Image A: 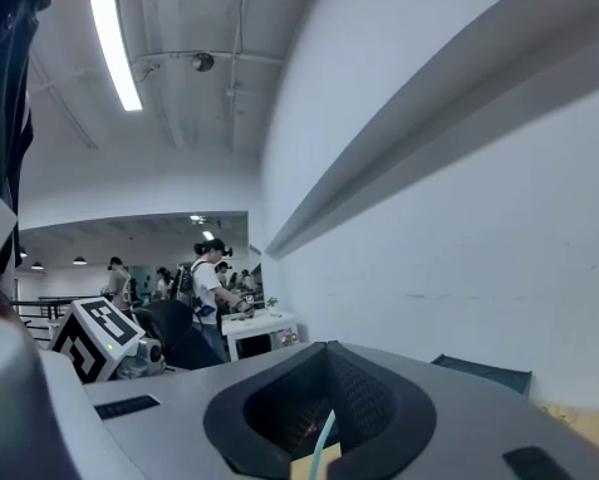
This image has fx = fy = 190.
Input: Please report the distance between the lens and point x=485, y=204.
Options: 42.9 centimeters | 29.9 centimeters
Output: 29.9 centimeters
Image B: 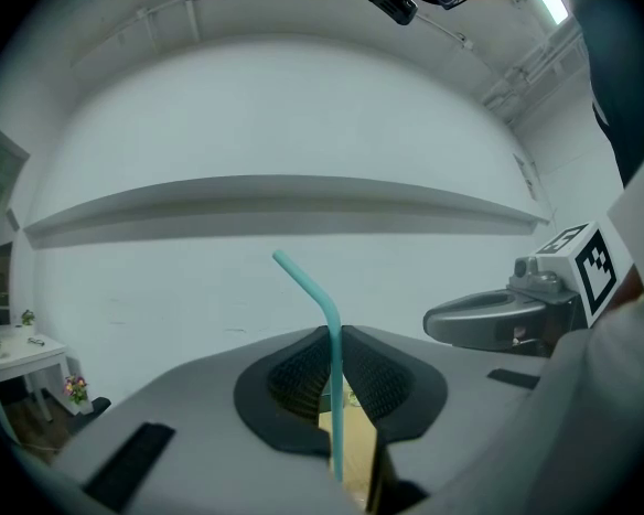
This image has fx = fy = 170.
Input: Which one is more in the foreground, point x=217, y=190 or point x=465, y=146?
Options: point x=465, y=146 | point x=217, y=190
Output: point x=217, y=190
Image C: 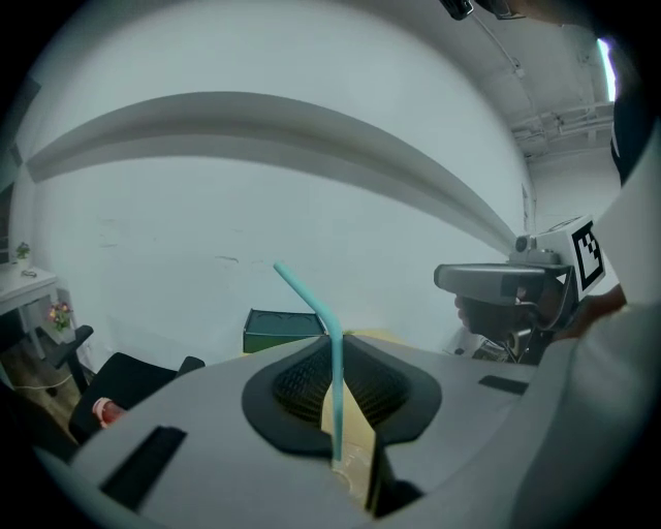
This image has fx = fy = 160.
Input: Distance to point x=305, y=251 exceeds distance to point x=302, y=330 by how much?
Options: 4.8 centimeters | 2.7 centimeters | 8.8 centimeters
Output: 8.8 centimeters
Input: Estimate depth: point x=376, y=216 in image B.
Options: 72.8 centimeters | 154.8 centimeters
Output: 72.8 centimeters
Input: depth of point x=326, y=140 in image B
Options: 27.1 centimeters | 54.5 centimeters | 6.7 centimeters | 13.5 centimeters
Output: 54.5 centimeters
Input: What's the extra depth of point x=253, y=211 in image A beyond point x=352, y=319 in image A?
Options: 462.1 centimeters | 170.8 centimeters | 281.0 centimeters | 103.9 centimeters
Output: 170.8 centimeters
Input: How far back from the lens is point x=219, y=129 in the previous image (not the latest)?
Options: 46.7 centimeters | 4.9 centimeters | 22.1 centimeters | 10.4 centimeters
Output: 46.7 centimeters
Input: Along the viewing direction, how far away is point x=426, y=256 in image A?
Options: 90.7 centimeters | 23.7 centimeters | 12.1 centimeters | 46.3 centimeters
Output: 46.3 centimeters
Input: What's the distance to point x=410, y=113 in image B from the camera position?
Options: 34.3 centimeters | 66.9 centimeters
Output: 66.9 centimeters
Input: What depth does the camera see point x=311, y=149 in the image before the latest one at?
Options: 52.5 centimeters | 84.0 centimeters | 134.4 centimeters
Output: 52.5 centimeters
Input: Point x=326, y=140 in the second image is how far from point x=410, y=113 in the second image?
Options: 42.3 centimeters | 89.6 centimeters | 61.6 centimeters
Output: 61.6 centimeters
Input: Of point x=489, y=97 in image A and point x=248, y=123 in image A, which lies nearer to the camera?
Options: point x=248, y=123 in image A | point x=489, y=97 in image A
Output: point x=489, y=97 in image A
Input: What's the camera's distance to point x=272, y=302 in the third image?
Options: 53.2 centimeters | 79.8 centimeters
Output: 53.2 centimeters
